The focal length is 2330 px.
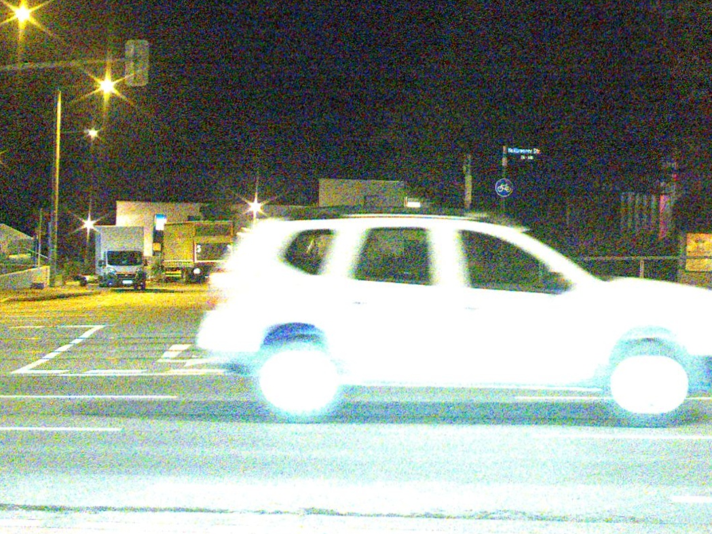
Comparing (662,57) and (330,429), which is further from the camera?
(662,57)

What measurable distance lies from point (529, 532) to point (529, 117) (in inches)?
1833

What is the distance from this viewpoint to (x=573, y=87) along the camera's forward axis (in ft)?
190

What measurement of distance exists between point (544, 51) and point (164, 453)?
43.3 metres

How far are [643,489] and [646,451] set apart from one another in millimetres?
2211

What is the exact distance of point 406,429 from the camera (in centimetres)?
1750

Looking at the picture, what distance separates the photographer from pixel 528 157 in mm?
55162

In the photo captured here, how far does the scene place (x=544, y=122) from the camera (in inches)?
2307

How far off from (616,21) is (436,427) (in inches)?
1660

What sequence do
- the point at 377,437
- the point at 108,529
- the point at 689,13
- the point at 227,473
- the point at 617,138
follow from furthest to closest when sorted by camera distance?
1. the point at 689,13
2. the point at 617,138
3. the point at 377,437
4. the point at 227,473
5. the point at 108,529

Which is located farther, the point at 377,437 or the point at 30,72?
the point at 30,72

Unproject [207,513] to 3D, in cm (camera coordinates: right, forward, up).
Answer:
(-81, 1275, -134)

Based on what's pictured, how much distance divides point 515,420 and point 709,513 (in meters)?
5.43

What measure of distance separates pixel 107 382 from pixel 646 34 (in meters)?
38.4

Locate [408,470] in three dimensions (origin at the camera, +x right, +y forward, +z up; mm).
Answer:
(341, 14987, -1304)

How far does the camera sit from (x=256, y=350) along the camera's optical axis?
1790 centimetres

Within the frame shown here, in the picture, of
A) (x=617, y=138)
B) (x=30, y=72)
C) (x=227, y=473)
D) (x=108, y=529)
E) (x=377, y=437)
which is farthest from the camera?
(x=617, y=138)

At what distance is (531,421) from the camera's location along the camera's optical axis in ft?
60.0

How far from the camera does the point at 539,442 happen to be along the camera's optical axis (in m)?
16.6

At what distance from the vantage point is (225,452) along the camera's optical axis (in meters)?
15.8

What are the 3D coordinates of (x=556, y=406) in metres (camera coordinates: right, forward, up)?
(1.52, 17.62, -1.06)

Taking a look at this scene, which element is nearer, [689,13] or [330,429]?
[330,429]

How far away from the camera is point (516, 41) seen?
5887cm
